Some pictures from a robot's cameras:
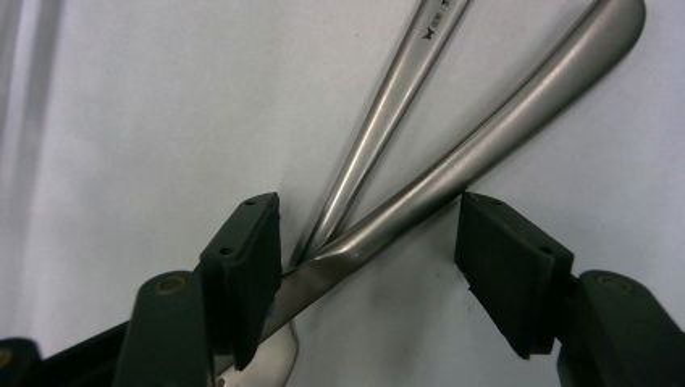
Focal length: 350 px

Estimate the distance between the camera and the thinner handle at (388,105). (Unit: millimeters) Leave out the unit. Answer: 105
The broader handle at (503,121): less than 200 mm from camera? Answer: yes
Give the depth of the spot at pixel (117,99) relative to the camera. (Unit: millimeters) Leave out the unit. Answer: 110
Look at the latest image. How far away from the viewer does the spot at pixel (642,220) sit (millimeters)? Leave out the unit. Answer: 103
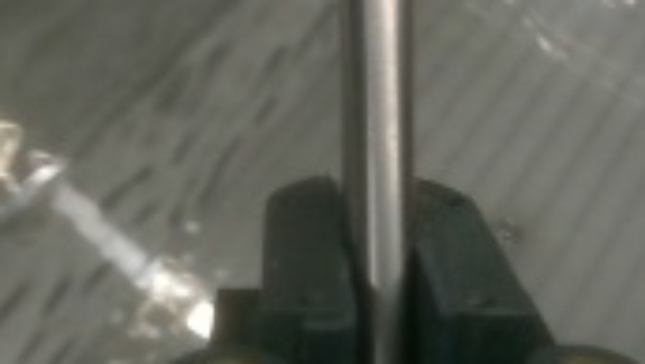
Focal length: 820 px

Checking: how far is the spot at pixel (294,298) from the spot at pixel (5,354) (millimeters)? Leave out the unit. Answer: 158
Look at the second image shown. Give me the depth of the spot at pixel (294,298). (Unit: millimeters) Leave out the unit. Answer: 78
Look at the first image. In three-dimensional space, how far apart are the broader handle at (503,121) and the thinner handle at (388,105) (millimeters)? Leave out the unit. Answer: 34
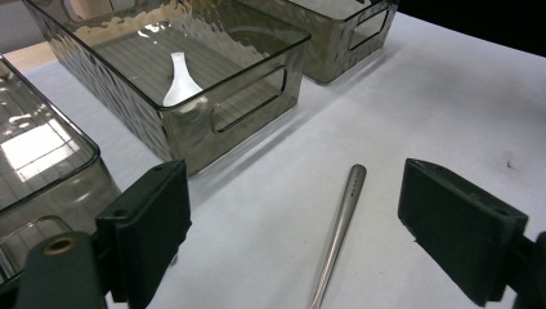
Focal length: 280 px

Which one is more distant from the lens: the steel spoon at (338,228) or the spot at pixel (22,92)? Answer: spot at pixel (22,92)
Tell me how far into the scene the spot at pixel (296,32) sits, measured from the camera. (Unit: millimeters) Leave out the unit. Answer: 254
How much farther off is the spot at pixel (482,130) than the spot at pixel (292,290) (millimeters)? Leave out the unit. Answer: 114
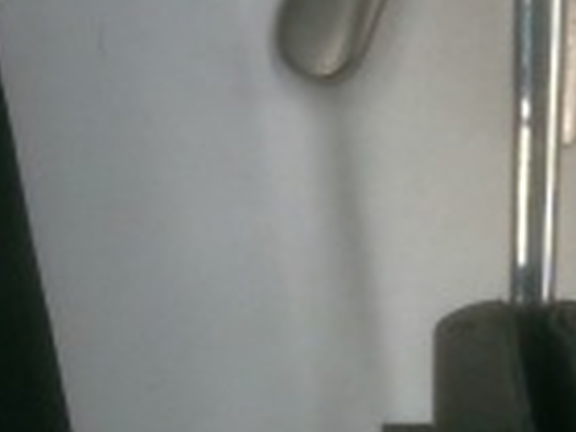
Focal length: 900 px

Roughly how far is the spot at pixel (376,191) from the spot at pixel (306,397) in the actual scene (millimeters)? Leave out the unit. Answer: 40
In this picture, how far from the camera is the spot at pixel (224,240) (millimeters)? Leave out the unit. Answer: 168
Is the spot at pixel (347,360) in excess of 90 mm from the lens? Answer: yes
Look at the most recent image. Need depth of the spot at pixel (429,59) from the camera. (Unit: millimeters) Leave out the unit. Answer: 166
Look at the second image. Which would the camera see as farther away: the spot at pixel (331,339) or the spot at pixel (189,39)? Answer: spot at pixel (189,39)
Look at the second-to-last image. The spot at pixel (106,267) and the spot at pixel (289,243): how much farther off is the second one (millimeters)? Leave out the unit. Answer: 137
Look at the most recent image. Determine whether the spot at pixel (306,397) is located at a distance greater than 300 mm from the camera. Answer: no
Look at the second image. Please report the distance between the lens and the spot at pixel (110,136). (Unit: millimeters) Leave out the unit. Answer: 241
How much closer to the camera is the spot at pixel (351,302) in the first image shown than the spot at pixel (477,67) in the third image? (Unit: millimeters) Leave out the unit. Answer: 269
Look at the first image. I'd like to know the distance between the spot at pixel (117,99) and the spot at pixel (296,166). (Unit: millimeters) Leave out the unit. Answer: 61
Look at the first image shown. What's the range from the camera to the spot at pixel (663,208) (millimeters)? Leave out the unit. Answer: 103
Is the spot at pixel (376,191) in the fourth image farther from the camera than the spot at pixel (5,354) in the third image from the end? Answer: no
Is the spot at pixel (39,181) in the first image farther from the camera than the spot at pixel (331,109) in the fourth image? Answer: no
